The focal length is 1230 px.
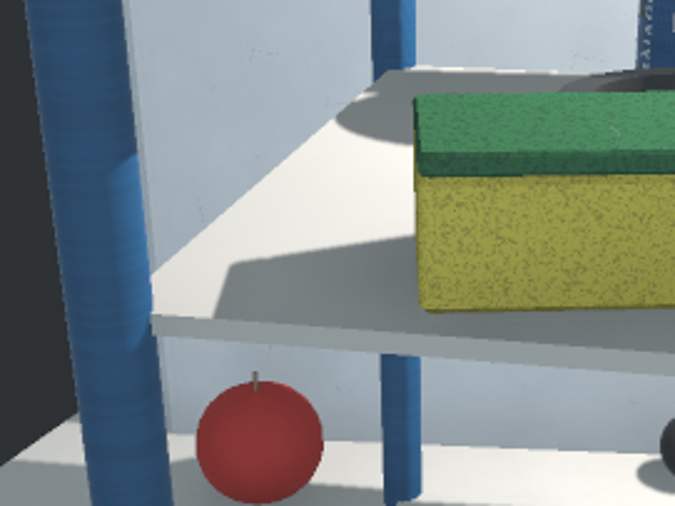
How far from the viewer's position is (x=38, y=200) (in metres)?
1.24

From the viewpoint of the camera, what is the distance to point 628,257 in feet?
0.95

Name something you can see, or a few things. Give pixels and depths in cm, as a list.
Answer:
- sponge (608, 203): 28.5 cm

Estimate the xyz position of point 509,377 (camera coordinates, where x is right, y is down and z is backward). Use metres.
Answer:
(0.097, 0.071, -0.690)

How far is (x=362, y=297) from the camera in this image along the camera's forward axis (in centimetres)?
31.0

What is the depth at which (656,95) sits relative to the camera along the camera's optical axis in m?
0.33

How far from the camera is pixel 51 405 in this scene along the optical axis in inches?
50.98

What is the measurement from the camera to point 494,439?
2.315 ft

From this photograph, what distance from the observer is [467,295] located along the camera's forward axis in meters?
0.29

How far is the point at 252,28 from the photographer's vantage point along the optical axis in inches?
25.51
